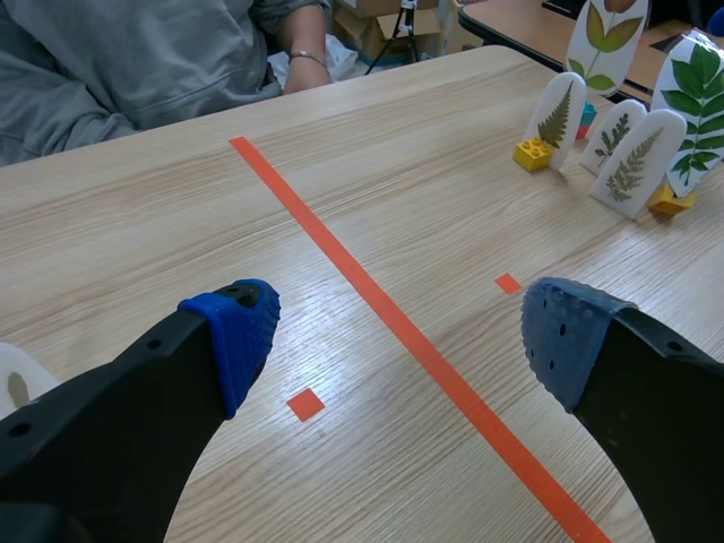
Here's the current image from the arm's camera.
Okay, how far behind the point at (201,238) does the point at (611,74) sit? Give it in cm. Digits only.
10.0
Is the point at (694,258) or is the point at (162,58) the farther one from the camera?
point at (162,58)
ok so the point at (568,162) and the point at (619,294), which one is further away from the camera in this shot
point at (568,162)
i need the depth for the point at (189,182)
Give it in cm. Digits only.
46.6
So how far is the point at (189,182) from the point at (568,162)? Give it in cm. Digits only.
45.5
